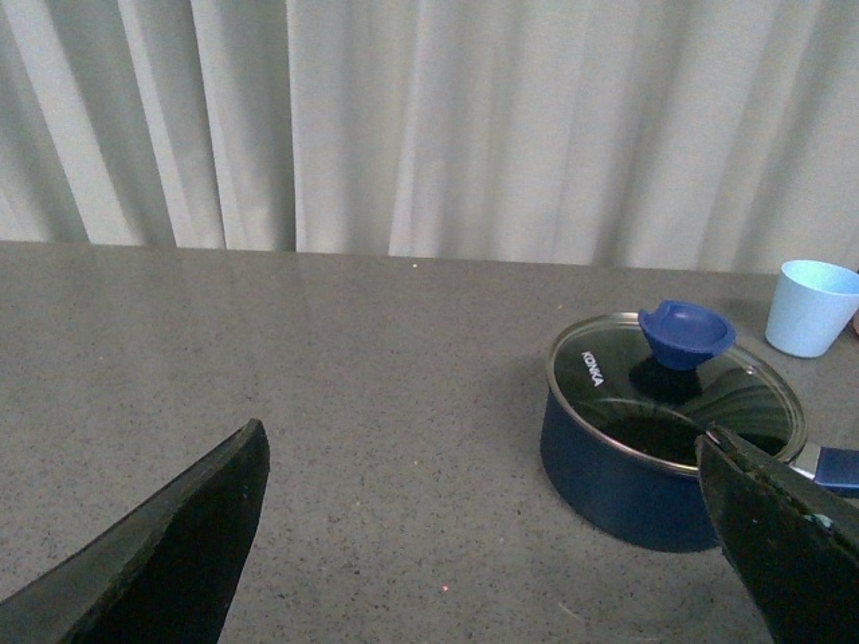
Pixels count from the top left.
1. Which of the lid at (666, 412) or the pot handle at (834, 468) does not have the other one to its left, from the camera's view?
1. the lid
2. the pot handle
1
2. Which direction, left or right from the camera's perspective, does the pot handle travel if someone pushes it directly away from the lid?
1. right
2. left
1
